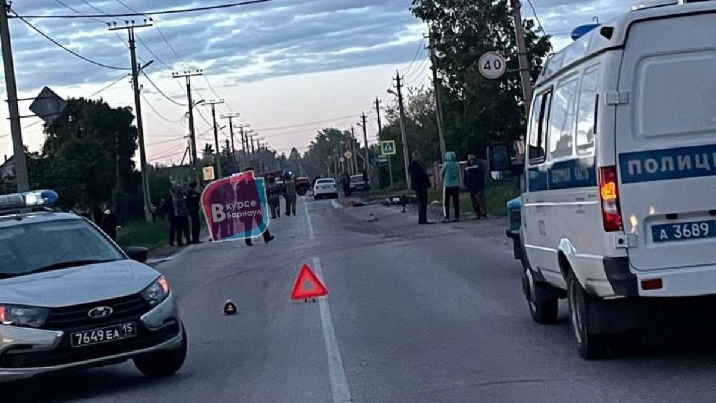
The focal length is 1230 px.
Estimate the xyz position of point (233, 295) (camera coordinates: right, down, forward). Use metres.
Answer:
(-1.81, 1.37, 17.89)

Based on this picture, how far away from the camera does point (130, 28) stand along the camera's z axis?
58.7 m

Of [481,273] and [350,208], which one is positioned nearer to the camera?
[481,273]

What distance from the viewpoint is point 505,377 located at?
941cm

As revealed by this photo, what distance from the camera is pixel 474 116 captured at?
50312 millimetres

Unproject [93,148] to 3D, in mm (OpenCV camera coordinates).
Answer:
(-13556, -2696, 63031)

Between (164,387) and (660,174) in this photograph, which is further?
(164,387)

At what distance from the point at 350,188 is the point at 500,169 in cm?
6704

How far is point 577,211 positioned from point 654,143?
3.08ft

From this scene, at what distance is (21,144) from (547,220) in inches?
779

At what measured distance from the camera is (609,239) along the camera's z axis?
8.52 m

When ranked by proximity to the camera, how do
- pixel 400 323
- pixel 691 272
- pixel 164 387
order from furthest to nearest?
pixel 400 323, pixel 164 387, pixel 691 272

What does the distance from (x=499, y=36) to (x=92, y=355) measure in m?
42.1

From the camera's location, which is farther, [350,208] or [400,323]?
[350,208]

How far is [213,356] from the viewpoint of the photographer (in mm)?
11719

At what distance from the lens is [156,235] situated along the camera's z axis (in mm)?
42625

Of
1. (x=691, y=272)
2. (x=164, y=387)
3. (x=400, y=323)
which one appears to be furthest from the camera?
(x=400, y=323)

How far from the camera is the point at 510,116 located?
4959 centimetres

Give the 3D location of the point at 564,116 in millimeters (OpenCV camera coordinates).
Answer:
(1674, -693, 9969)

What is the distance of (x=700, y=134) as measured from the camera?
8.52 meters

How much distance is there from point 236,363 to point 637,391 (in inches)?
159

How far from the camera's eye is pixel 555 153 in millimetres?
10117

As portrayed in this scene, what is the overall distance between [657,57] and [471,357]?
3.22 m
